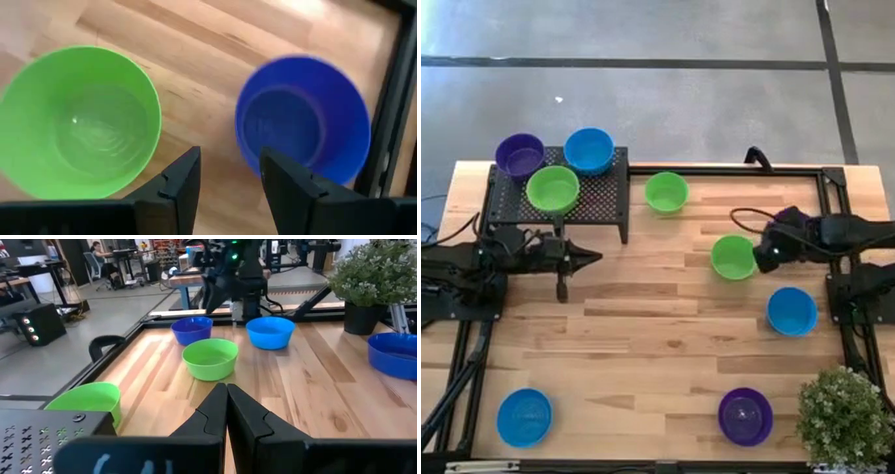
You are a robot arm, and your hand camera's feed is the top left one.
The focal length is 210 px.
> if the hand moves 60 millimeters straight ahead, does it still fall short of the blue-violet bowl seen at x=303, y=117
Yes
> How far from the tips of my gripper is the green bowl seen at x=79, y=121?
Around 165 millimeters
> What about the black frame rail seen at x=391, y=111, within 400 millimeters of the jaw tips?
Yes
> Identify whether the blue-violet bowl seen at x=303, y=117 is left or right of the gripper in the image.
Right
